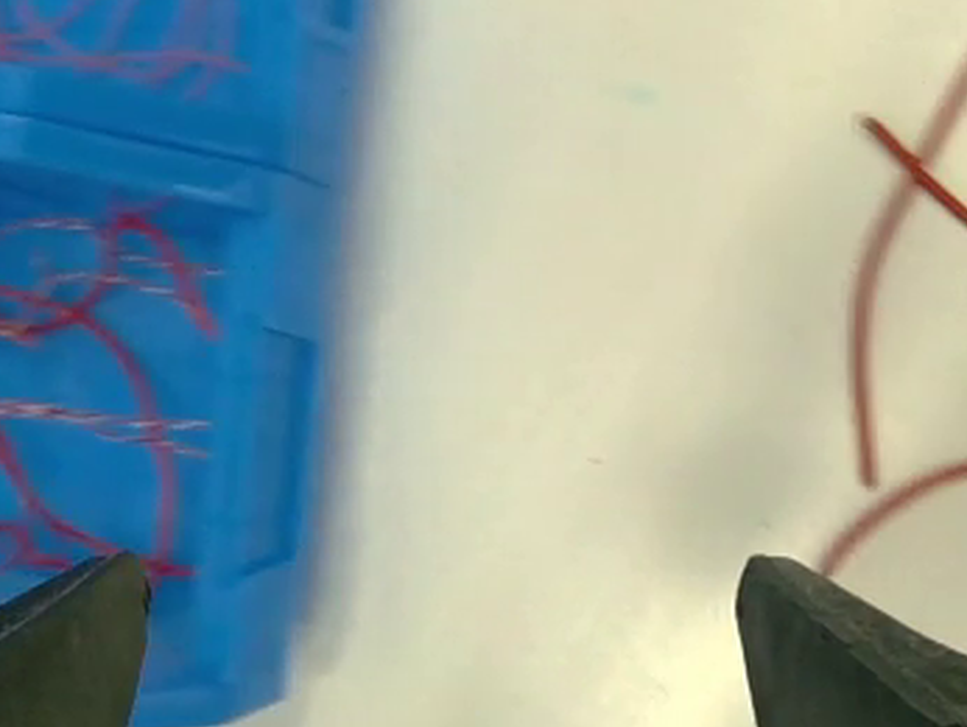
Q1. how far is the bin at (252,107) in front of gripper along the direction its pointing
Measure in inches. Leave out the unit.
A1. 6.8

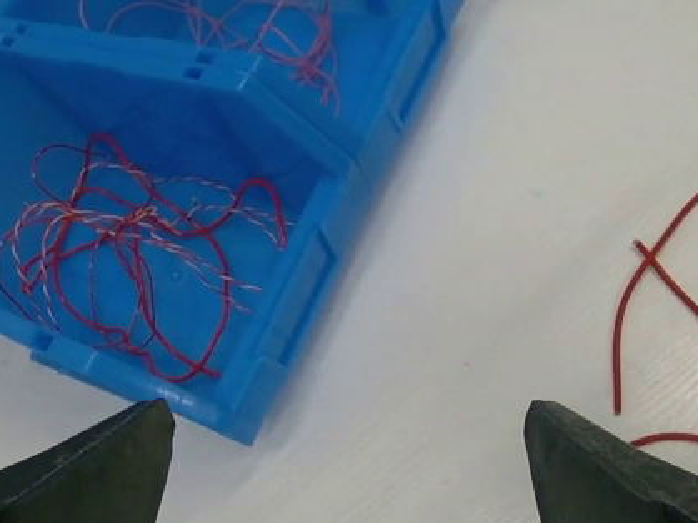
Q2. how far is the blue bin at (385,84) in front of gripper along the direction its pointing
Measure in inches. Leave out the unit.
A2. 9.5

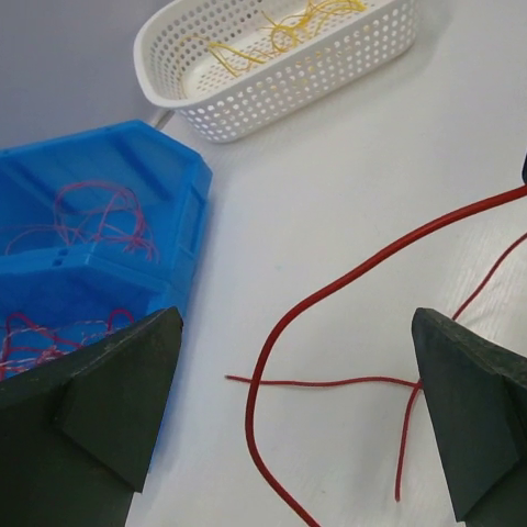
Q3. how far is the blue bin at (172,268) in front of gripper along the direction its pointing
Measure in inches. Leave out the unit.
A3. 6.4

